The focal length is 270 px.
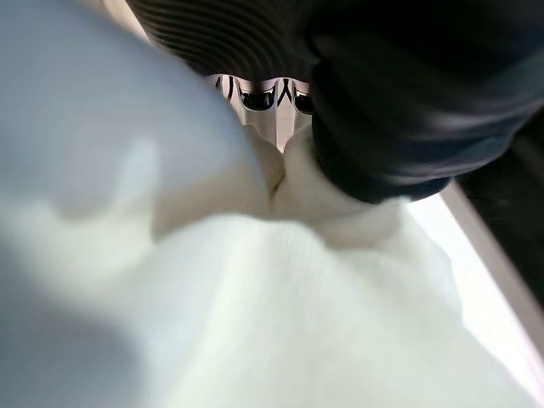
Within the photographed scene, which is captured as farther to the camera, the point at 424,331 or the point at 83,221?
the point at 83,221

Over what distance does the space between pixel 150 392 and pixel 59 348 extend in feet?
0.085

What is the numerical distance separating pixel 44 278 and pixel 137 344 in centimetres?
3.5

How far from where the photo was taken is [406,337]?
6.5 cm

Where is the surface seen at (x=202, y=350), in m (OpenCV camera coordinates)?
(-0.021, 0.037, 0.075)

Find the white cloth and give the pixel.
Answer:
(297, 323)

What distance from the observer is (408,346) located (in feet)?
0.206

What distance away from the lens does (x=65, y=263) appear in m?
0.079

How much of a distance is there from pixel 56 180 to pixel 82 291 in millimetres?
36

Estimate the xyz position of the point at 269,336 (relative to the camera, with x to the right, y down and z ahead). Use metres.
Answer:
(-0.002, 0.035, 0.079)

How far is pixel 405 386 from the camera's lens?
0.059 m

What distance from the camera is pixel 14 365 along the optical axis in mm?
63

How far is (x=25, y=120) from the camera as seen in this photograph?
0.068m

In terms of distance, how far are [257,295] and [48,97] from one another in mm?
79

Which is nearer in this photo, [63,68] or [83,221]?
[63,68]

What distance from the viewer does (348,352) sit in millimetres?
73

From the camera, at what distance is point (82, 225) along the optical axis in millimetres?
85
